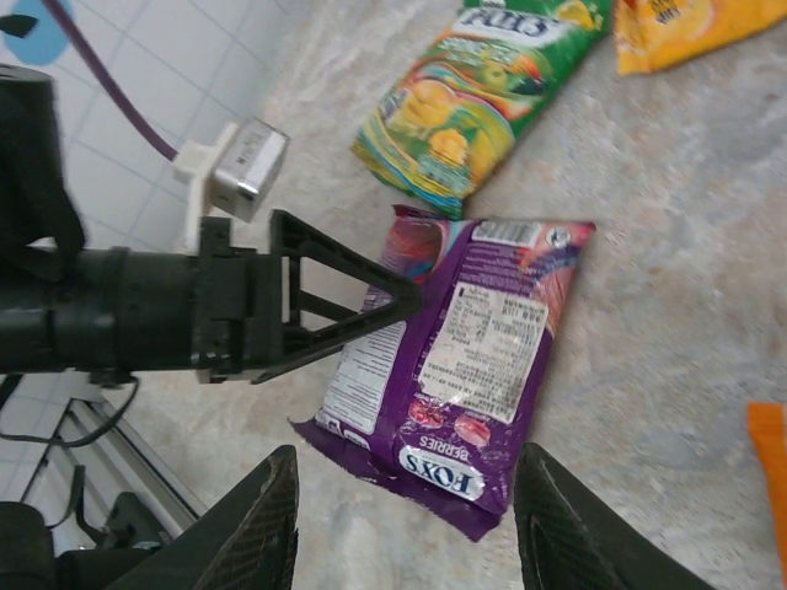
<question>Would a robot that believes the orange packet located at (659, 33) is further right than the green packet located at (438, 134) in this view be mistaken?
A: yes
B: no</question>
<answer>B: no</answer>
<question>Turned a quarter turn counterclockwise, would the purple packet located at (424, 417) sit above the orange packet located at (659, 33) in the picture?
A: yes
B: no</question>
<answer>B: no</answer>
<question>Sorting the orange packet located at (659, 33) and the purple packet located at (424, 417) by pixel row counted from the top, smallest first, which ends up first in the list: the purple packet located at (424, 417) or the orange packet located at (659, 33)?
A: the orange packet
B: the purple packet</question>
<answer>A: the orange packet</answer>
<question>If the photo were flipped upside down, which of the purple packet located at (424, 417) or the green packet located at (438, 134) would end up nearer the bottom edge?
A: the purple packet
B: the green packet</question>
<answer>B: the green packet</answer>
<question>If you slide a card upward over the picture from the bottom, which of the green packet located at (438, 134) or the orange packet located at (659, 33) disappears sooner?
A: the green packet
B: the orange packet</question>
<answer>A: the green packet</answer>
